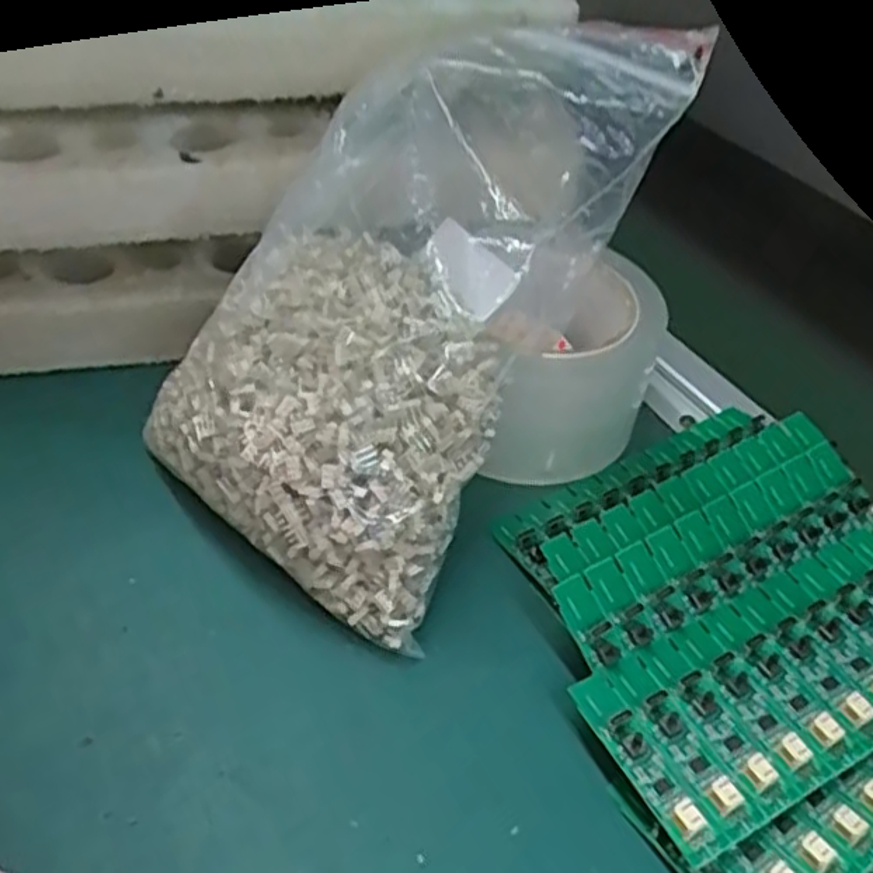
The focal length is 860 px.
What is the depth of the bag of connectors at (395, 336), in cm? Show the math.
Edge pixels: (667, 27), (362, 637)
Real span ≈ 23.8 cm
Span in the image = √((667 - 362)² + (637 - 27)²) = 682 px
Depth = focal length × real span / span in the image = 860 × 23.8 / 682 = 30.0 cm
